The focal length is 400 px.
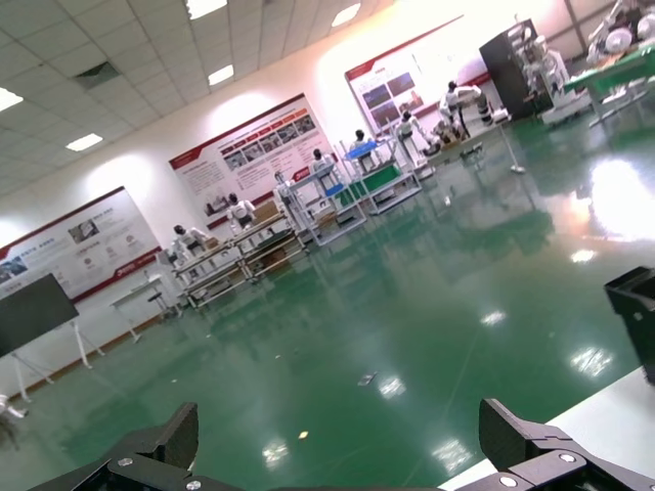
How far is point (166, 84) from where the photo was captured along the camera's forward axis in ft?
20.146

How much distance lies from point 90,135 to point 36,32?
2.896 metres

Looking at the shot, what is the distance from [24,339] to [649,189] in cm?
805.7

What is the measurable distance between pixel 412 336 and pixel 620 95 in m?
5.108

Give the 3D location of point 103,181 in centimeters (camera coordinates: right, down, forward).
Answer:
(-394.4, -110.9, 712.0)

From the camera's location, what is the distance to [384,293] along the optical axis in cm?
344.9

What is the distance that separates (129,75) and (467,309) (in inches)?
206.19

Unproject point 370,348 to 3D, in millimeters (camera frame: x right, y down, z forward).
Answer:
(307, 695, 2670)

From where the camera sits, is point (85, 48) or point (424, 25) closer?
point (85, 48)

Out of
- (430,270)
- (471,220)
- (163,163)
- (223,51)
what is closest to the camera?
(430,270)

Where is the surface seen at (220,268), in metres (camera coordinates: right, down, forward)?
(-1.678, 0.400, 6.475)

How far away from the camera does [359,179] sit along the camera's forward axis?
6.565 metres

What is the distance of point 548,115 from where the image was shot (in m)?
5.925

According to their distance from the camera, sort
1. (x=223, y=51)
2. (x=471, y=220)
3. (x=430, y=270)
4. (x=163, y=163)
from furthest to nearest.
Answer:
(x=163, y=163), (x=223, y=51), (x=471, y=220), (x=430, y=270)

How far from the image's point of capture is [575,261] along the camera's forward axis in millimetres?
2387

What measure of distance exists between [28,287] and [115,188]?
2.115 meters

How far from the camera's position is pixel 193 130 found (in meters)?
7.389

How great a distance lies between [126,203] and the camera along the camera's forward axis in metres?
7.052

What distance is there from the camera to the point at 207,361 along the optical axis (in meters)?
4.010

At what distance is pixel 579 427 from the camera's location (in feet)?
1.801

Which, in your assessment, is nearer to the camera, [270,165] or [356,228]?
[356,228]

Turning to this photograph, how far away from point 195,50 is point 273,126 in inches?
87.84

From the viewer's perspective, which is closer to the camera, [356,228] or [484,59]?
[356,228]
